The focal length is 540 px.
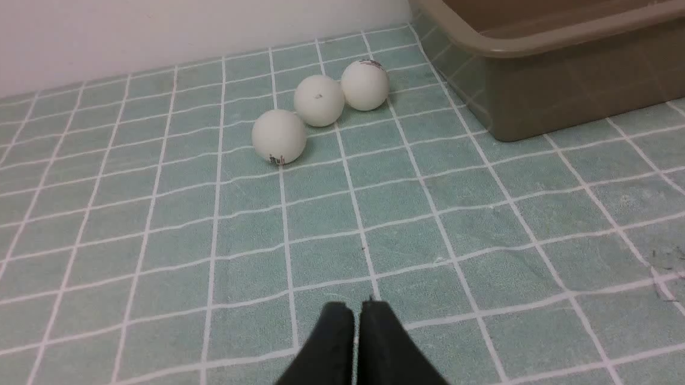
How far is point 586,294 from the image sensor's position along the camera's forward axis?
0.276m

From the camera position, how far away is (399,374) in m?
0.084

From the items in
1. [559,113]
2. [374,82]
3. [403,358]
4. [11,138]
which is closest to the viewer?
[403,358]

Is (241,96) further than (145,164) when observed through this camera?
Yes

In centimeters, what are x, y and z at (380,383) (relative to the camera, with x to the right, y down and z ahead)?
(0.6, 2.9, 8.2)

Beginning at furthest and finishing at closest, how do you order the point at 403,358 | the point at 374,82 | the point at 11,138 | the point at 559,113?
the point at 11,138
the point at 374,82
the point at 559,113
the point at 403,358

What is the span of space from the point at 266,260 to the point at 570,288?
171 millimetres

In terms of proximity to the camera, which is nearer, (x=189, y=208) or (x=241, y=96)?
(x=189, y=208)

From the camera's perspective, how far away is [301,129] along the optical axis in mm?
395

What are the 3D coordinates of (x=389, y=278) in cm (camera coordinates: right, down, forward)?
(2.7, 4.9, 30.3)

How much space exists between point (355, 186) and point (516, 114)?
0.121m

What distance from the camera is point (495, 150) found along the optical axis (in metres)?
0.378

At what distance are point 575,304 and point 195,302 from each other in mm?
205

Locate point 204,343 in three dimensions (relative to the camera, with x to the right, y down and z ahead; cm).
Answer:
(-7.3, 8.0, 28.6)

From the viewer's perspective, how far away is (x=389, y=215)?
0.343m

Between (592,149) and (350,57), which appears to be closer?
(592,149)

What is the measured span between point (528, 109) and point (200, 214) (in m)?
0.235

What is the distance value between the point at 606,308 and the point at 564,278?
2.5 centimetres

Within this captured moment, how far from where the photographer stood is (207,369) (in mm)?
273

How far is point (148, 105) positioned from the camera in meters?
0.504

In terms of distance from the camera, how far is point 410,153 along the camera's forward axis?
0.390m

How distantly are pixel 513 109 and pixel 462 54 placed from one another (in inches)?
2.02

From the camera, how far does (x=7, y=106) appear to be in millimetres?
541
